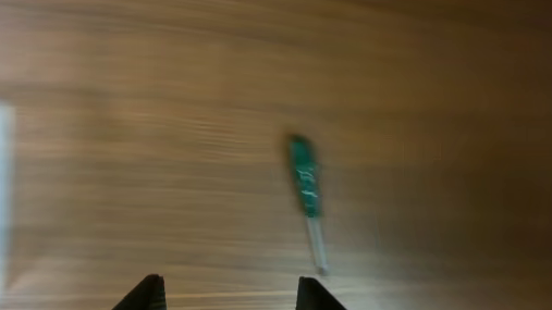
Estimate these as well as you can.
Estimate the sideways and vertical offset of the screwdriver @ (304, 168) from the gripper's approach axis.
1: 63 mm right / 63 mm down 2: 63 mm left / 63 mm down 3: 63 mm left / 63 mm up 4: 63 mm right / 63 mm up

1

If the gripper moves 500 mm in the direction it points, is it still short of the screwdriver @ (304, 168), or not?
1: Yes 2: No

2

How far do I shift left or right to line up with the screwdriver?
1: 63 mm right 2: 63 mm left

1

